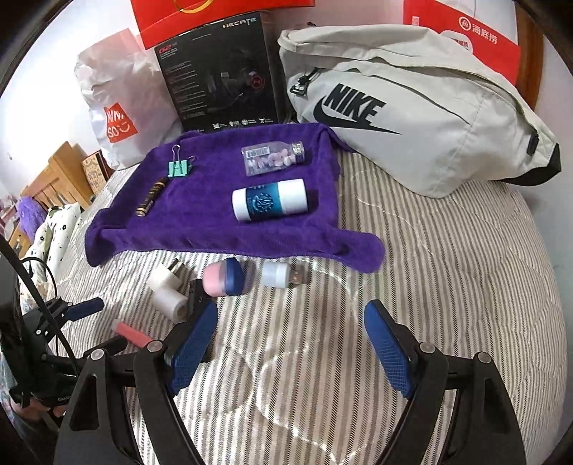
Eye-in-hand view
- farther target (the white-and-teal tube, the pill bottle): The pill bottle.
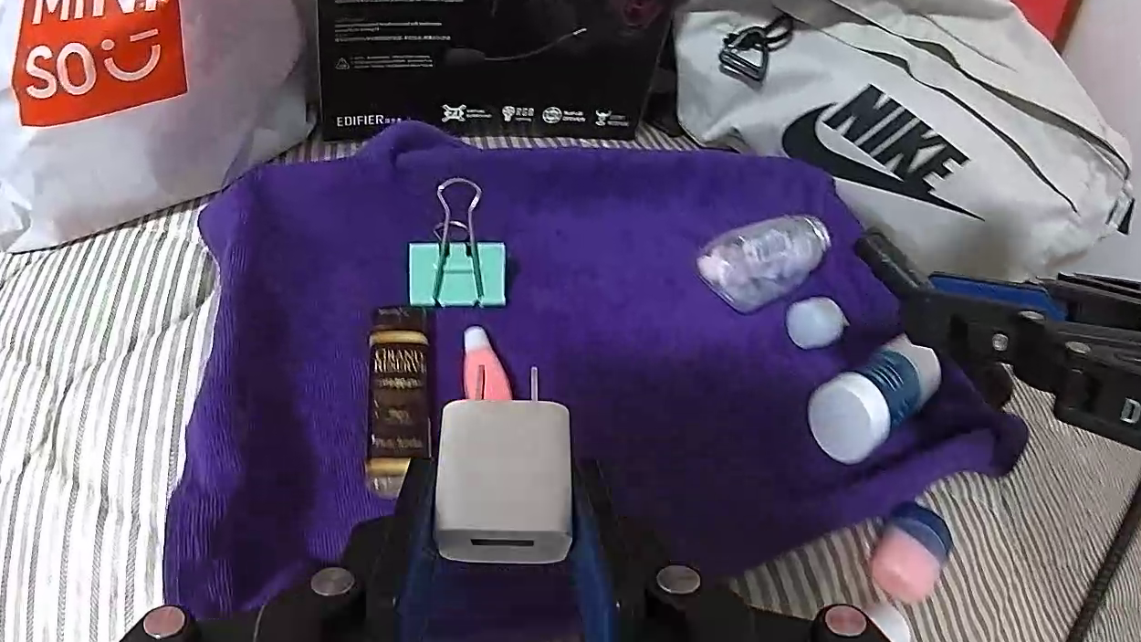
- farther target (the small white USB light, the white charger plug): The small white USB light.
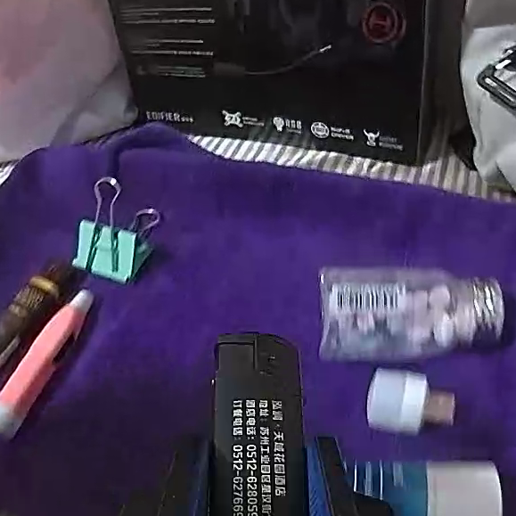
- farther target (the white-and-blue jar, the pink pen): The pink pen.
